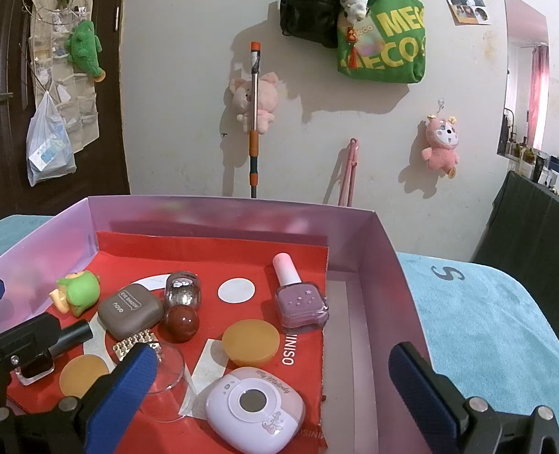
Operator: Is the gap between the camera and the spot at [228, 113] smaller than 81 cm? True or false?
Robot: false
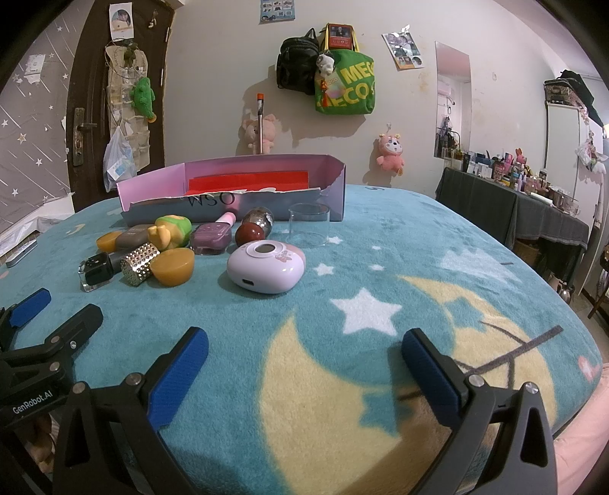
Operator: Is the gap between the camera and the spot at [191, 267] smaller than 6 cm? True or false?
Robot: false
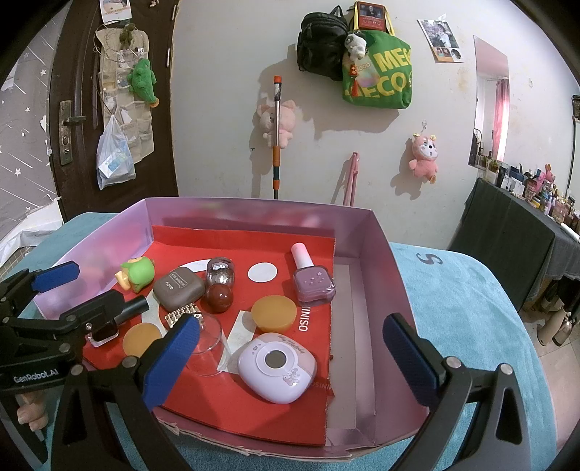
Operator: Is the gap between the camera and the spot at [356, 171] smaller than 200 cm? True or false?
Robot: true
